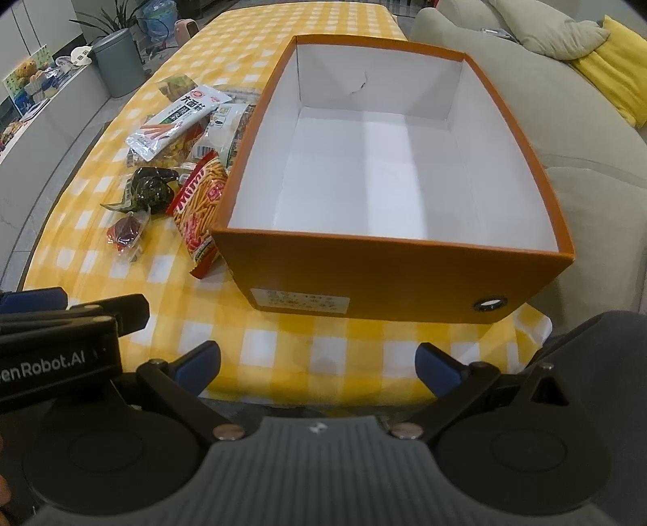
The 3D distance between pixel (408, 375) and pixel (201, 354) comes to 6.3 inches.
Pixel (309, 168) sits 12.3 inches from the camera.
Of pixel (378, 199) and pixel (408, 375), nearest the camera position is pixel (408, 375).
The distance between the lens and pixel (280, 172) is 11.5 inches.
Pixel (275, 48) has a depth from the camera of 19.3 inches.
